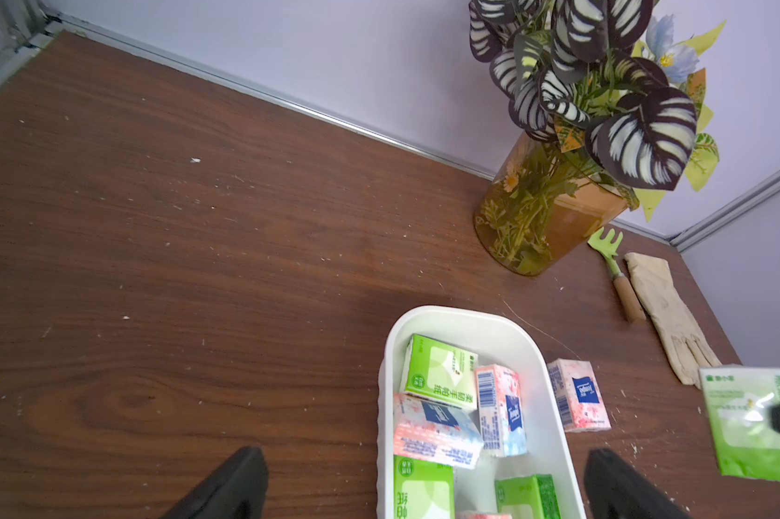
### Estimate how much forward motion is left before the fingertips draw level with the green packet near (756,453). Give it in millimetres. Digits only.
87

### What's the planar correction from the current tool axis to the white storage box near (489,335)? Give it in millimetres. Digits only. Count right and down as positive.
(60, 115)

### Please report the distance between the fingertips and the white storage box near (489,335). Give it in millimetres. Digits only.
245

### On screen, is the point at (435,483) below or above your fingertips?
below

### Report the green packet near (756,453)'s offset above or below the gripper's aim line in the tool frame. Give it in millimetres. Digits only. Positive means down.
123

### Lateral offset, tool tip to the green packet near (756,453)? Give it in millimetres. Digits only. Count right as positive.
238

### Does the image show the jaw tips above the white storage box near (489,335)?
no

